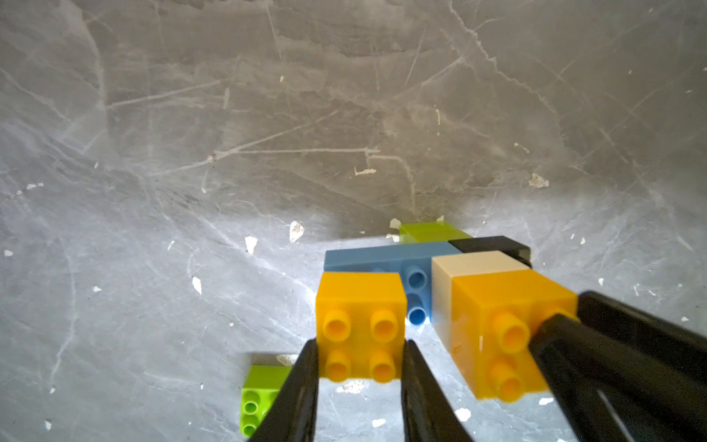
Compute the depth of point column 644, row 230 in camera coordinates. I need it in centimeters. Its depth is about 18.3 centimeters.
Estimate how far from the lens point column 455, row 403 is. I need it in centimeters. Looks like 19.6 centimeters.
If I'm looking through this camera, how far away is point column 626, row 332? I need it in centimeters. Maybe 6.9 centimeters.
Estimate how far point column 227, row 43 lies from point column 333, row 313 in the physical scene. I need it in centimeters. I'd say 14.7 centimeters.
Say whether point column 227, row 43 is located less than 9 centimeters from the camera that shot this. No
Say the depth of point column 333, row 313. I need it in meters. 0.082 meters or so.
